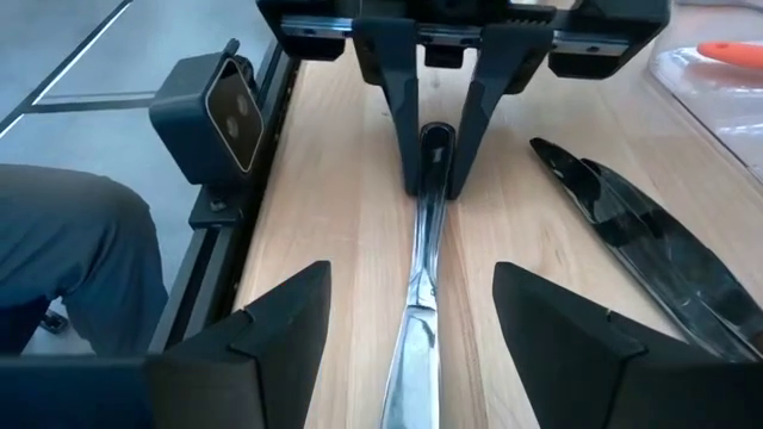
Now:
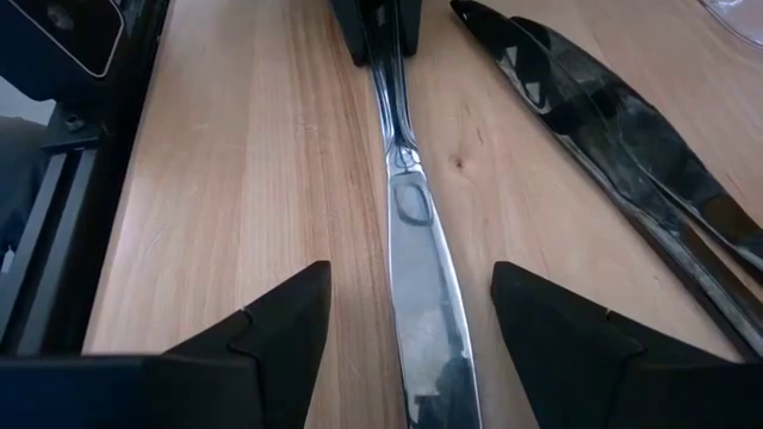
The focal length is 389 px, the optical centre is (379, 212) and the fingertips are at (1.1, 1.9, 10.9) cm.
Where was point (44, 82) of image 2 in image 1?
[204, 170]
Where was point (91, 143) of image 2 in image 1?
[229, 223]
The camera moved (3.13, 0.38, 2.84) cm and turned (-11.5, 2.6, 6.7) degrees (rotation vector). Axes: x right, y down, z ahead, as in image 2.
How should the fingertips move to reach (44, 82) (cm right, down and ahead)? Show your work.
Same point in image 1: (204, 170)
Lens distortion: small
Corrected for the turn = (204, 170) rotated by (11.5, -2.6, -6.7) degrees = (166, 110)
Disparity in x = 166 - 44 = 122 px
Pixels from centre = 166 - 379 = -213 px
Depth = (focal length * move right - pixels from centre * move ahead) / disparity = (389 * 3.13 - (-213) * 2.84) / 122 = (1217.57 - (-604.92)) / 122 = 1822.49 / 122 = 14.9 cm
Right of the camera: about -13.0 cm
Down from the camera: about -5.0 cm
From the fingertips = (right, down, depth) - fingertips = (-13.0, -5.0, 14.9) - (1.1, 1.9, 10.9) = (-14.1, -6.9, 4.0) cm
Is that point where the fingertips would close? no
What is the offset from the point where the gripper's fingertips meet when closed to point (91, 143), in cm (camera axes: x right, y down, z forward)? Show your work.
Same point in image 1: (229, 223)
Lens distortion: small
Corrected for the turn = (229, 223) rotated by (11.5, -2.6, -6.7) degrees = (204, 163)
Disparity in x = 204 - 91 = 113 px
Pixels from centre = 204 - 379 = -175 px
Depth = (focal length * move right - pixels from centre * move ahead) / disparity = (389 * 3.13 - (-175) * 2.84) / 113 = (1217.57 - (-497)) / 113 = 1714.57 / 113 = 15.2 cm
Right of the camera = (x - centre x) * depth / focal length = (91 - 379) * 15.2 / 389 = -11.3 cm
Down from the camera = (y - centre y) * depth / focal length = (143 - 212) * 15.2 / 389 = -2.7 cm
From the fingertips = (right, down, depth) - fingertips = (-11.3, -2.7, 15.2) - (1.1, 1.9, 10.9) = (-12.4, -4.6, 4.3) cm
Is that point where the fingertips would close? no
